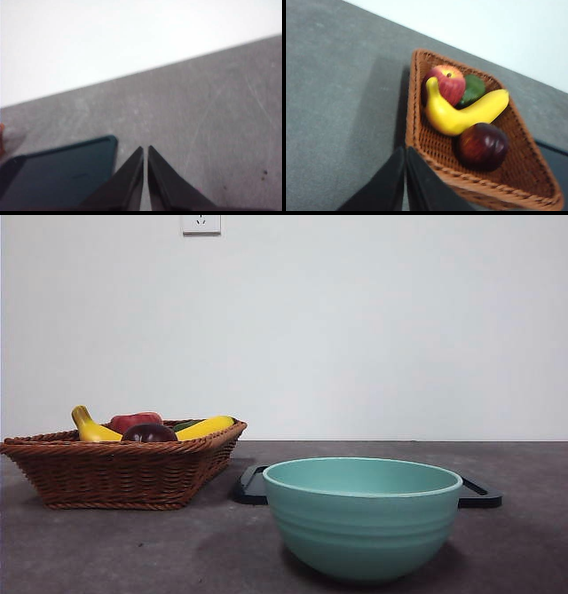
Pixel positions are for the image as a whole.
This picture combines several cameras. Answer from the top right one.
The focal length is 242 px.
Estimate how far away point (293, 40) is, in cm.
42.8
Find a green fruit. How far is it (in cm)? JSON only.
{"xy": [474, 89], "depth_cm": 41.7}
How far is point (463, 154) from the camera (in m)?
0.32
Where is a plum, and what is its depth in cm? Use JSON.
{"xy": [481, 146], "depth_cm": 30.0}
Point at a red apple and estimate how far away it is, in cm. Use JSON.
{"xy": [446, 82], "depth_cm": 37.0}
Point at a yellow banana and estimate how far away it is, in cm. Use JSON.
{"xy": [460, 114], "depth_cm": 34.4}
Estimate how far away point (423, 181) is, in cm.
8.6
